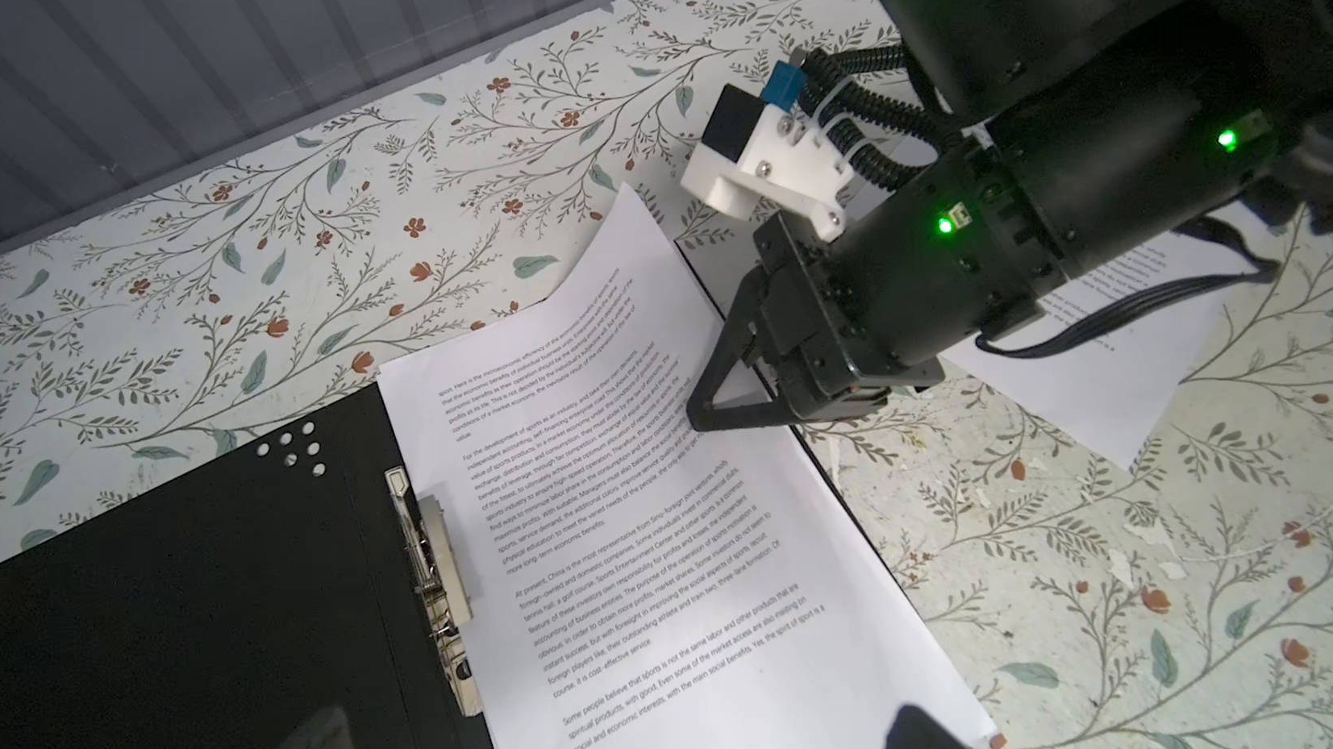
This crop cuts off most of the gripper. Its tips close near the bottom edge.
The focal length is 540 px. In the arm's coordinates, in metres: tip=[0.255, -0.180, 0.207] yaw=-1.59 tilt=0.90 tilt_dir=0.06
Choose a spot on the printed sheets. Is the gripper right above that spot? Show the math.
Printed sheets: at (639, 531)
Spot straight below the gripper: (652, 714)
Error right in the picture: about -0.005 m
Error up in the picture: about 0.086 m
Picture right, in the arm's axes = (cos(yaw), sin(yaw)) = (cos(-1.59), sin(-1.59)) = (-0.019, -1.000)
Picture up, in the arm's axes = (-sin(yaw), cos(yaw)) = (1.000, -0.019)
Move = error right * picture right + error up * picture up = -0.005 * (-0.019, -1.000) + 0.086 * (1.000, -0.019) = (0.086, 0.003) m
Goal = tip + move = (0.255, -0.180) + (0.086, 0.003) = (0.341, -0.177) m
Length of the move = sqrt(0.086^2 + 0.003^2) = 0.086 m
Lined up (within 0.02 m)? 0.086 >= 0.02, so no
